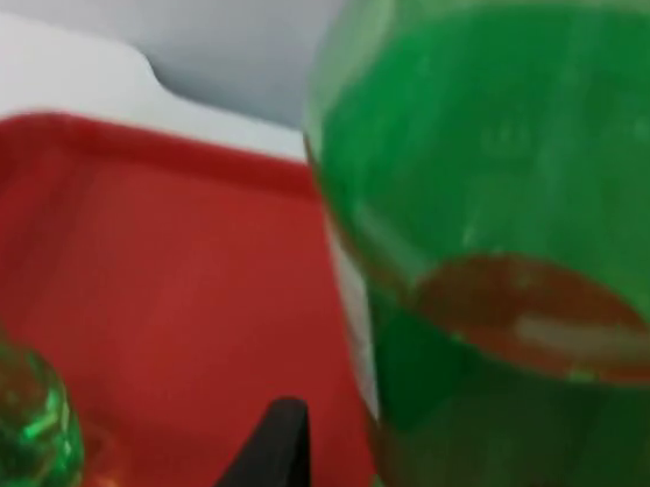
Input: depth from camera for the tray seen at x=177, y=254
Report lengths in cm.
Output: 28.4
Input: depth from camera for the surface at x=176, y=379
Report lengths in cm.
Output: 24.7
Input: depth from camera for the surface at x=359, y=449
Report lengths in cm.
Output: 22.7
Input: depth from camera for the surface at x=325, y=270
Report lengths in cm.
Output: 27.4
Input: depth from camera for the surface at x=239, y=209
Report lengths in cm.
Output: 29.7
Input: depth from camera for the surface at x=295, y=190
Report lengths in cm.
Output: 29.8
Input: How far from the camera would you say the surface at x=313, y=56 is, in cm?
Output: 33.1
